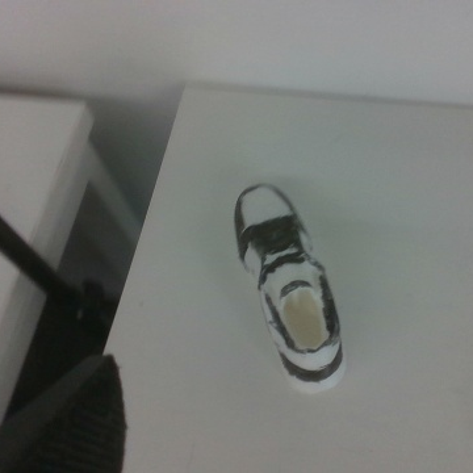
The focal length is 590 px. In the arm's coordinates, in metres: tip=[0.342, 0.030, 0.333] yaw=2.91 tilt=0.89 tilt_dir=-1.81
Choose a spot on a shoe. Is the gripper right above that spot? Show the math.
Shoe: pixel (291, 302)
Spot straight below the gripper: below the picture
Offset right in the picture: about -0.006 m
Offset up in the picture: about 0.128 m
Picture right, in the arm's axes = (cos(yaw), sin(yaw)) = (cos(2.91), sin(2.91)) = (-0.973, 0.230)
Picture up, in the arm's axes = (-sin(yaw), cos(yaw)) = (-0.230, -0.973)
Move = offset right * picture right + offset up * picture up = -0.006 * (-0.973, 0.230) + 0.128 * (-0.230, -0.973) = (-0.024, -0.126) m
Goal = tip + move = (0.342, 0.030) + (-0.024, -0.126) = (0.318, -0.096) m
Distance to move = sqrt((-0.024)^2 + (-0.126)^2) = 0.128 m
Lined up (within 0.02 m)? 0.128 >= 0.02, so no
